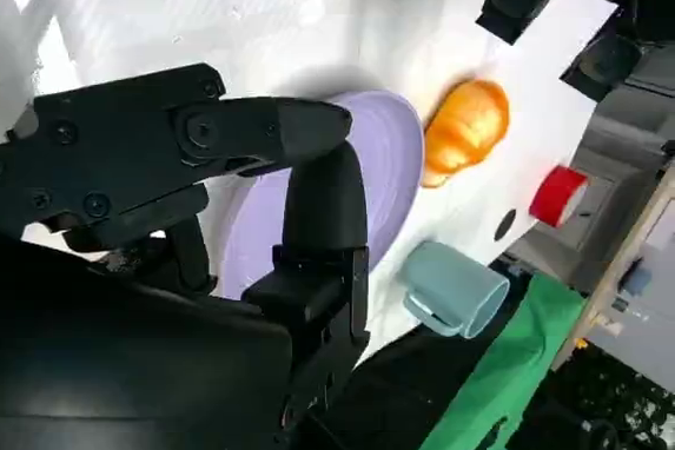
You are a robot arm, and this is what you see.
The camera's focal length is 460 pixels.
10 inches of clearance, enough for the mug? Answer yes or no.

yes

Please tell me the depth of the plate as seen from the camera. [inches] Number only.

14.9

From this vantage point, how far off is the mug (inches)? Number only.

18.8

